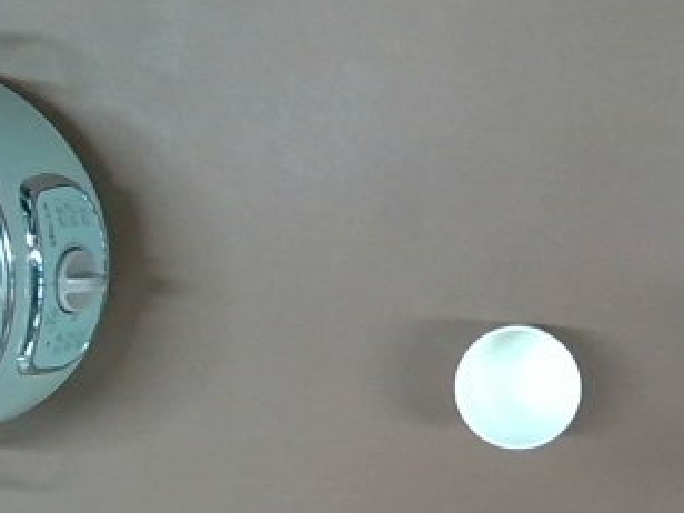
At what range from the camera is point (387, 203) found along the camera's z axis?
60.2cm

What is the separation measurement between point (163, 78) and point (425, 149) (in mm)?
185

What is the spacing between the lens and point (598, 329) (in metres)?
0.579

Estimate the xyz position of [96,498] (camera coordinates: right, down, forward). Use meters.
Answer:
(-0.181, 0.182, 0.660)

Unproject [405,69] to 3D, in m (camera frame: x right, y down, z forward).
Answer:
(0.044, -0.124, 0.593)

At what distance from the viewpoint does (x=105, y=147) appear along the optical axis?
0.638 meters

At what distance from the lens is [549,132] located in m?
0.577

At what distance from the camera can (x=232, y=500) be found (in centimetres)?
64.0

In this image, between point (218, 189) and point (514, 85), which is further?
point (218, 189)

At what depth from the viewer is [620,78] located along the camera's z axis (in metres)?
0.566

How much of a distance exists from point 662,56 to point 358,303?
0.264m

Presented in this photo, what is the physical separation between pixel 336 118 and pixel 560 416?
25.2 cm

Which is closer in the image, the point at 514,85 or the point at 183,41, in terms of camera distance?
the point at 514,85

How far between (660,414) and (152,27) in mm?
438

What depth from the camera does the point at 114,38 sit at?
631mm

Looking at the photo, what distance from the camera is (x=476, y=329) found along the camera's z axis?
0.596 metres

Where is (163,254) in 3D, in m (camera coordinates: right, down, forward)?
(-0.123, 0.000, 0.636)

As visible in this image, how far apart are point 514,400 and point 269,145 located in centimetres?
24.3

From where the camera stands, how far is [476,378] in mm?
523

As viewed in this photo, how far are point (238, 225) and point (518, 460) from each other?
0.846 feet
